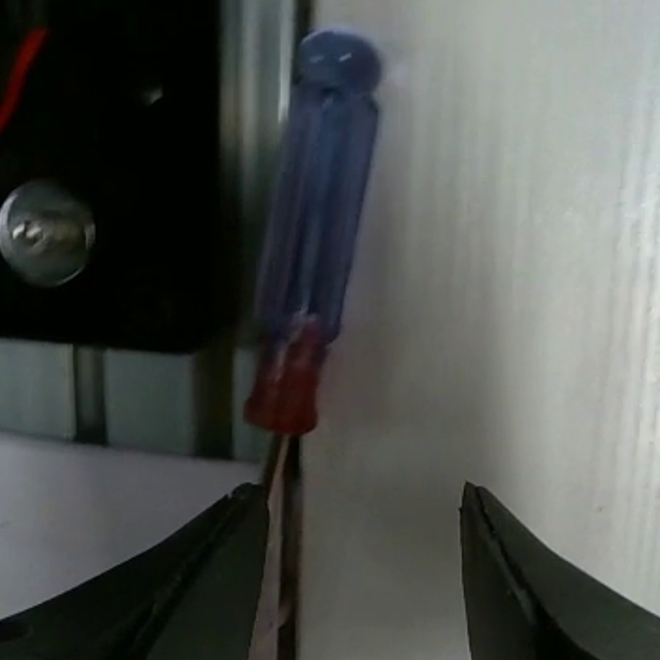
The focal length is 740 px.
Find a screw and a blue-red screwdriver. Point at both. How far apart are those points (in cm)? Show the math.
Screw: pixel (47, 234), depth ~ 14.3 cm
Blue-red screwdriver: pixel (318, 206), depth ~ 13.6 cm
Difference across the image ~ 5.4 cm
Depth difference = 14.3 - 13.6 = 0.7 cm
Total distance = sqrt(difference across the image**2 + depth difference**2) = sqrt(5.4**2 + 0.7**2) = 5.4 cm
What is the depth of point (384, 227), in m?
0.143
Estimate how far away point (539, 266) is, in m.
0.140
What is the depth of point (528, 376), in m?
0.146
